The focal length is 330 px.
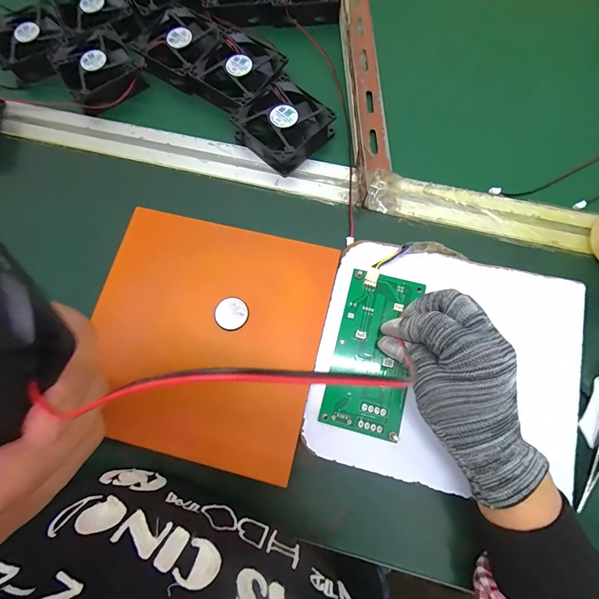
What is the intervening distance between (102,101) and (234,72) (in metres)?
0.154

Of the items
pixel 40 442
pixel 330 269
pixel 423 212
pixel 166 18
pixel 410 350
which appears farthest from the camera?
pixel 166 18

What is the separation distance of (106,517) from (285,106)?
0.369 m

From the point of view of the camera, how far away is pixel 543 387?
0.899ft

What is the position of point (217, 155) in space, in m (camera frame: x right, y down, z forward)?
(-0.089, -0.157, 0.355)

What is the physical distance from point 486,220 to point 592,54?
0.982 ft

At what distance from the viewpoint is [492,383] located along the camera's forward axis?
0.201 metres

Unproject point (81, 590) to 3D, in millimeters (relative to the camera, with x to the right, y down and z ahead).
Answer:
(-108, 145, 163)

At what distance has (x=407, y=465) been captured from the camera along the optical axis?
0.257 m

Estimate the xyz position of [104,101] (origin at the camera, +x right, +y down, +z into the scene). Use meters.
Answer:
(-0.220, -0.223, 0.368)

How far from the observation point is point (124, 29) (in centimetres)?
38.2

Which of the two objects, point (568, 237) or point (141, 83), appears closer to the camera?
point (568, 237)

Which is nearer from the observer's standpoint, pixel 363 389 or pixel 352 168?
pixel 363 389

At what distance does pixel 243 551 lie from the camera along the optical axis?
20.4 centimetres

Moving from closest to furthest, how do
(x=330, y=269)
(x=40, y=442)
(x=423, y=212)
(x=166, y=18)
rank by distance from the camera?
(x=40, y=442)
(x=330, y=269)
(x=423, y=212)
(x=166, y=18)

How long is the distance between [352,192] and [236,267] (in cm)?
14.0

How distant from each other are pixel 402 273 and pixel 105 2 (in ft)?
1.545

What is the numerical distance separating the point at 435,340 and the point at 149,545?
0.216 metres

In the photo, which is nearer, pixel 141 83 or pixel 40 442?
pixel 40 442

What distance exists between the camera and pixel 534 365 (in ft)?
0.916

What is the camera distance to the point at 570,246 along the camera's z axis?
31.3 centimetres

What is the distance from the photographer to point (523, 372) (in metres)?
0.281

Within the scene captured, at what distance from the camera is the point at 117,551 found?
18.2cm
